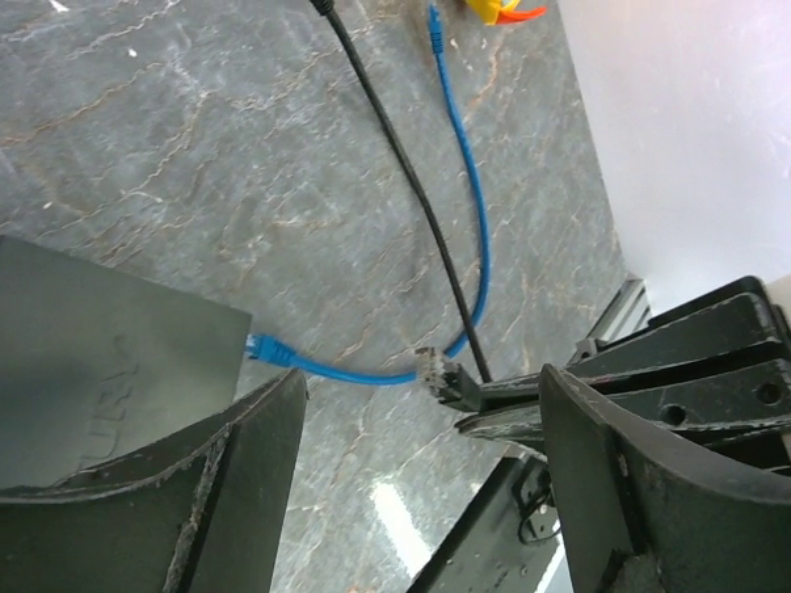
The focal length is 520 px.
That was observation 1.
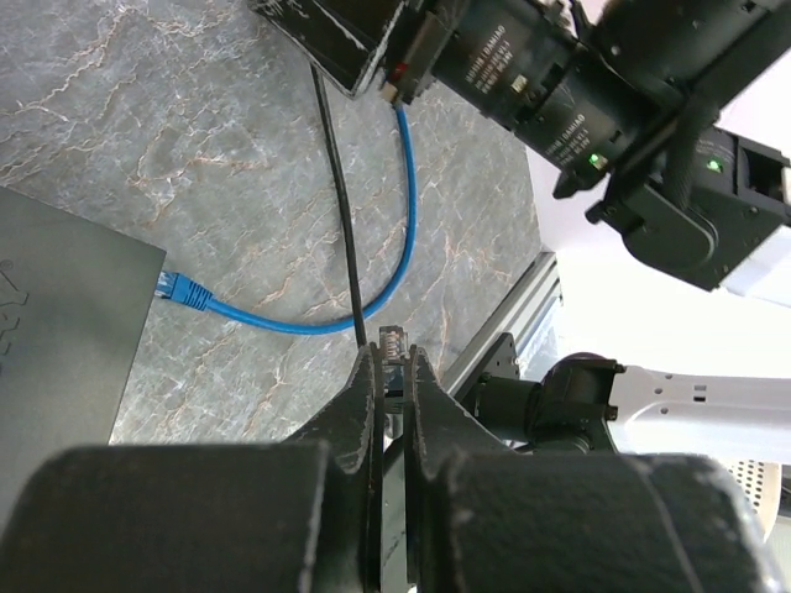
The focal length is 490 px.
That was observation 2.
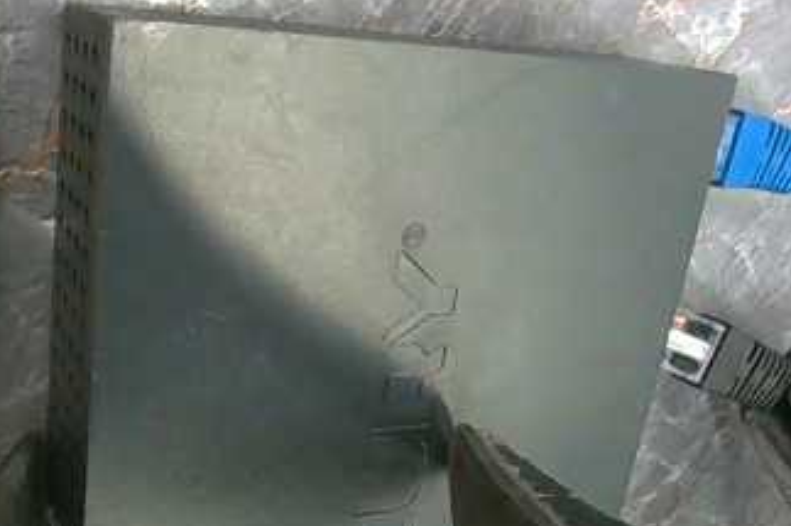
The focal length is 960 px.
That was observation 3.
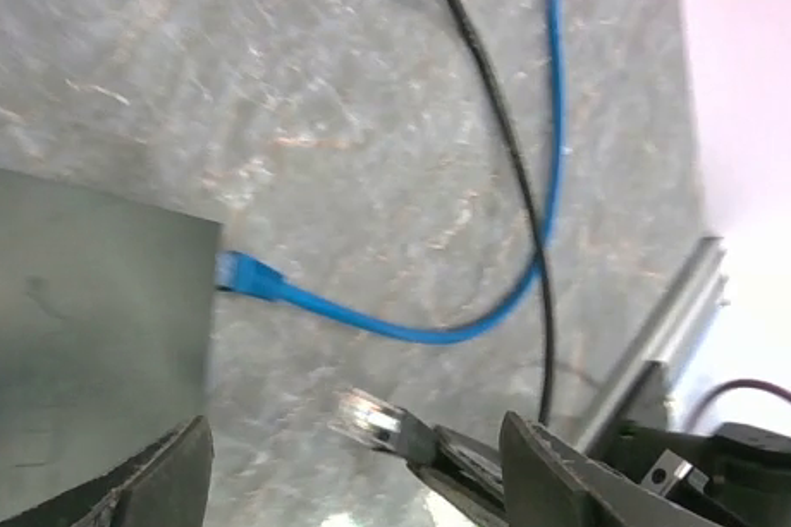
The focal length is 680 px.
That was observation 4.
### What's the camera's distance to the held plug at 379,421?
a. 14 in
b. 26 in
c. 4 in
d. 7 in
d

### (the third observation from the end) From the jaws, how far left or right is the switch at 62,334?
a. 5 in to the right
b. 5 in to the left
b

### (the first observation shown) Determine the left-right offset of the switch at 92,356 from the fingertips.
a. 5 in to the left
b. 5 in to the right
a

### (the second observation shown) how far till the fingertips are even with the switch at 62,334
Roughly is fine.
1 in

